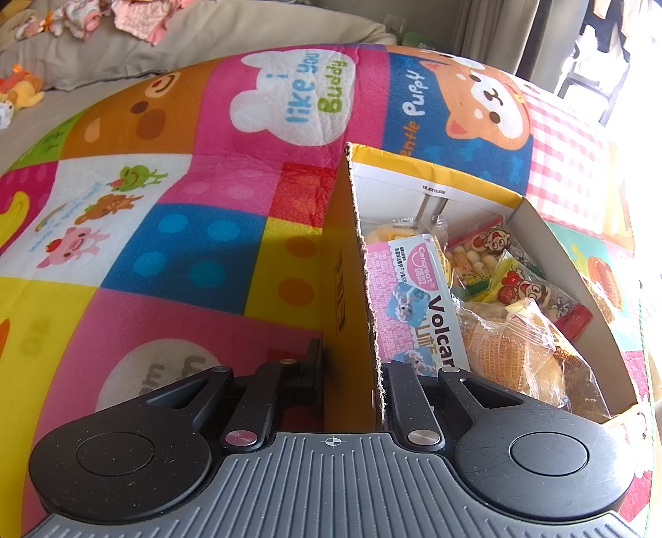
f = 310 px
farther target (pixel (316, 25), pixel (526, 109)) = pixel (316, 25)
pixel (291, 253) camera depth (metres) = 0.217
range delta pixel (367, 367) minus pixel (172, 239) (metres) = -0.114
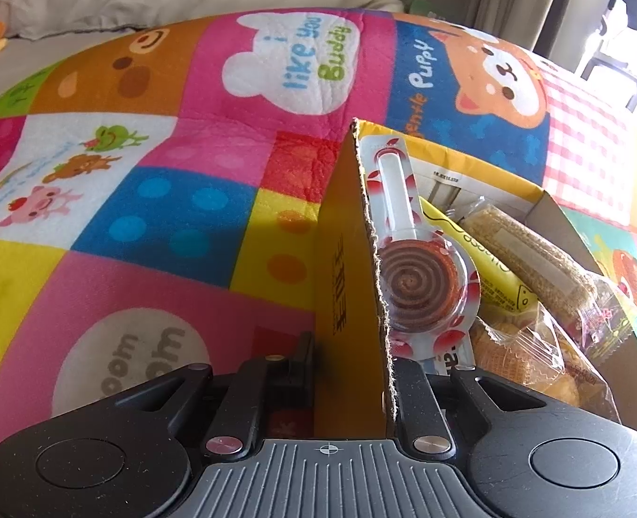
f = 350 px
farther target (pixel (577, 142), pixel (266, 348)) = pixel (577, 142)
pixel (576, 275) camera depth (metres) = 0.141
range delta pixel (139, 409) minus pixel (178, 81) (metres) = -0.217
